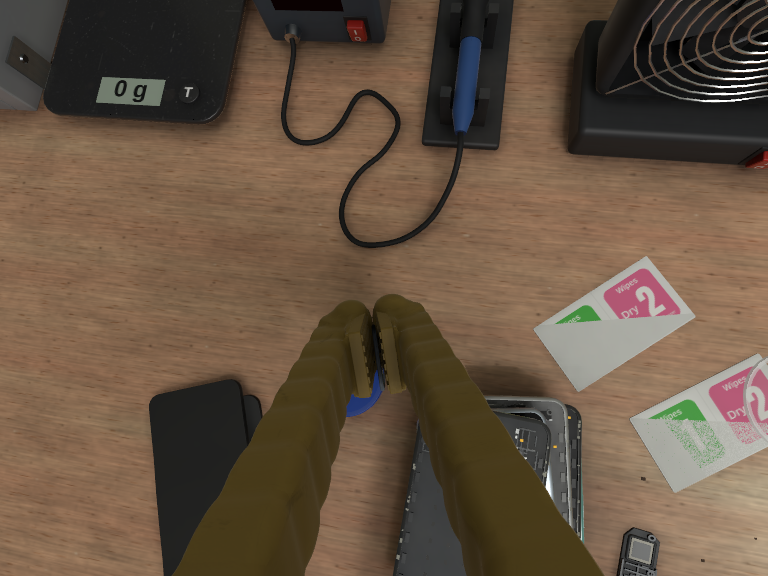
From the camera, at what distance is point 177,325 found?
349 mm

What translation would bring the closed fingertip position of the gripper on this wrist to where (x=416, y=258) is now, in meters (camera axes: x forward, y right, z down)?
(0.102, 0.029, -0.049)

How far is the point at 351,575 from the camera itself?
302mm

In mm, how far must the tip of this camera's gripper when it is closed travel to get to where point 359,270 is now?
114

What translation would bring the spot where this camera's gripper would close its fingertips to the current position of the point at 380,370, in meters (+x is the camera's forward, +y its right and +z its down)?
(-0.013, 0.003, 0.015)

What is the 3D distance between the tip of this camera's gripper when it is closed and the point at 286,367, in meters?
0.127

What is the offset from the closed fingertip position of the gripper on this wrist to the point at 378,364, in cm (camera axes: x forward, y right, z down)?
(-1.3, 0.2, 1.2)

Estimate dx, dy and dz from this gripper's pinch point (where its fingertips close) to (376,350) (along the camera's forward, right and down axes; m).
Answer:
(-0.012, 0.001, 0.005)

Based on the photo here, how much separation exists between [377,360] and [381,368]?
1.4 cm

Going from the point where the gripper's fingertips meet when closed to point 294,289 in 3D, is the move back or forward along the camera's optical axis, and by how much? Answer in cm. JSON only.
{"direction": "forward", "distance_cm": 11.0}

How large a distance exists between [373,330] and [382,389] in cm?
3.0

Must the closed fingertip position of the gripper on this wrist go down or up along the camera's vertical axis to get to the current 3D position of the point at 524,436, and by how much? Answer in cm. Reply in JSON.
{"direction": "down", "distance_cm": 5.9}

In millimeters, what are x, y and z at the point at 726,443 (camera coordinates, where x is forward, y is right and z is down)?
(286, 224, 101)

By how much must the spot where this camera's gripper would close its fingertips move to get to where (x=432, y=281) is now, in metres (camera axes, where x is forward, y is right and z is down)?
(0.097, 0.041, -0.031)

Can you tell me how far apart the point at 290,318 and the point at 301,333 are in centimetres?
1.5

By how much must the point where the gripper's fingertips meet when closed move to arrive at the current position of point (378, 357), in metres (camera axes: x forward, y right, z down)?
(-0.012, 0.002, 0.009)

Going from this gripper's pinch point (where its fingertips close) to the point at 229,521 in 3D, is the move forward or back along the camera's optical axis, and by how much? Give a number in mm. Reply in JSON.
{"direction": "back", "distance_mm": 140}

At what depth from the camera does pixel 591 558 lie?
0.071 m

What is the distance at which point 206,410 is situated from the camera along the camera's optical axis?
326 mm

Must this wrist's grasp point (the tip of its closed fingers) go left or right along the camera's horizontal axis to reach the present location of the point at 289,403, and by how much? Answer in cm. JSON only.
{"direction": "left", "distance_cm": 2.6}
